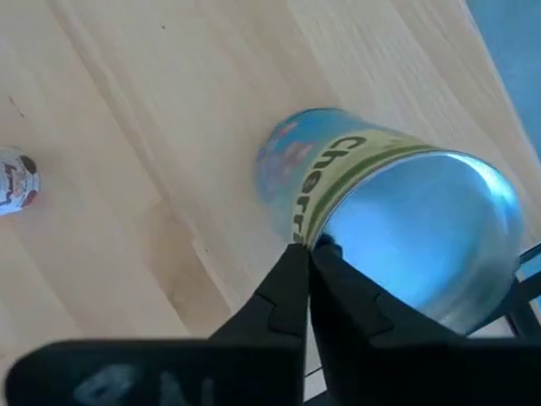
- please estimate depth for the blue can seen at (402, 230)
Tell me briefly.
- The blue can seen at (402, 230) lies at roughly 4.9 inches from the camera.
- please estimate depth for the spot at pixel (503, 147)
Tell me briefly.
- The spot at pixel (503, 147) lies at roughly 8.1 inches from the camera.
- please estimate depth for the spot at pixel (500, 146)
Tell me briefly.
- The spot at pixel (500, 146) lies at roughly 8.1 inches from the camera.
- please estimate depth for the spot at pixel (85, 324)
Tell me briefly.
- The spot at pixel (85, 324) lies at roughly 14.0 inches from the camera.
